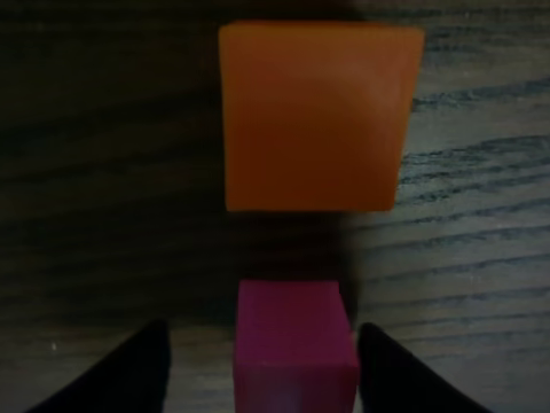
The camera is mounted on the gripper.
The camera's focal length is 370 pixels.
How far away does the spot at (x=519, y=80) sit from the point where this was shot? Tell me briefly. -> I'd say 76 mm.
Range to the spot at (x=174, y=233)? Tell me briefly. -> Around 89 mm.
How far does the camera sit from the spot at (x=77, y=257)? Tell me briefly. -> Roughly 91 mm from the viewpoint.
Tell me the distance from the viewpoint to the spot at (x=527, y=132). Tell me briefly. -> I'd estimate 80 mm.
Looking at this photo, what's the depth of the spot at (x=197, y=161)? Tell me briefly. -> Somewhere near 80 mm.
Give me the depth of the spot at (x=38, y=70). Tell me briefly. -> Around 70 mm.
